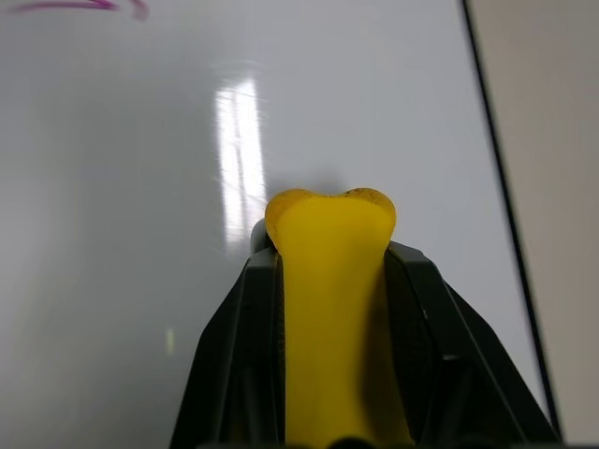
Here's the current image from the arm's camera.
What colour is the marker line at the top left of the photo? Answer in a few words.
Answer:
Pink or magenta
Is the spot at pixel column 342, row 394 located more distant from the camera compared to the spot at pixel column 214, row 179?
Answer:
No.
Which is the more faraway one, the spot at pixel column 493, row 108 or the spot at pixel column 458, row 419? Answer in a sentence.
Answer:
I'd go with the spot at pixel column 493, row 108.
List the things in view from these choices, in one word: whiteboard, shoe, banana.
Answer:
Whiteboard
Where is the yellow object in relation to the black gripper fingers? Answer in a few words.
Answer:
Between the fingers
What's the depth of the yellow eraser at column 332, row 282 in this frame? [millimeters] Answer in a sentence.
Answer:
That's 88 mm.
